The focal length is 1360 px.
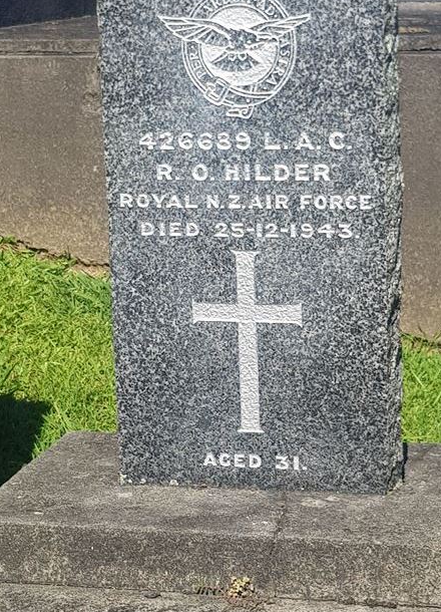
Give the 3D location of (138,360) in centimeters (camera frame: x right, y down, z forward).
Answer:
(-22, 15, 363)

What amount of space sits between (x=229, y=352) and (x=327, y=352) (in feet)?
0.86

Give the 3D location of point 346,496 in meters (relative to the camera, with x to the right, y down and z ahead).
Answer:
(0.33, 0.50, 3.57)

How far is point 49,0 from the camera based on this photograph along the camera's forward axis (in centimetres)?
767

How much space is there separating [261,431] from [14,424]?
1.46 metres

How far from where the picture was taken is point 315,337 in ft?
11.5

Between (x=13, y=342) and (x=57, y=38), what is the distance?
4.77 feet

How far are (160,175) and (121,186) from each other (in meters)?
0.11

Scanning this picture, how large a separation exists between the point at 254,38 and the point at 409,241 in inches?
94.6

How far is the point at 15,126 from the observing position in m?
6.16

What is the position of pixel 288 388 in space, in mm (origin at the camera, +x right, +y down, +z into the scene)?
(177, 216, 3562)

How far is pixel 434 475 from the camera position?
3.67m

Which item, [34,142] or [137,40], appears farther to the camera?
[34,142]

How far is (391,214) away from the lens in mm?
3412

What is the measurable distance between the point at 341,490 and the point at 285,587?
38cm

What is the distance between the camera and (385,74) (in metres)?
3.32

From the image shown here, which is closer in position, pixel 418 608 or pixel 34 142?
pixel 418 608

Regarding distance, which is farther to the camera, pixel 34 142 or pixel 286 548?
pixel 34 142

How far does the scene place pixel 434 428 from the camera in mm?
4832

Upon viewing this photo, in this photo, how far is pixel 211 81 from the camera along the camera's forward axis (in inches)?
135

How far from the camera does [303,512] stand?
3447 millimetres
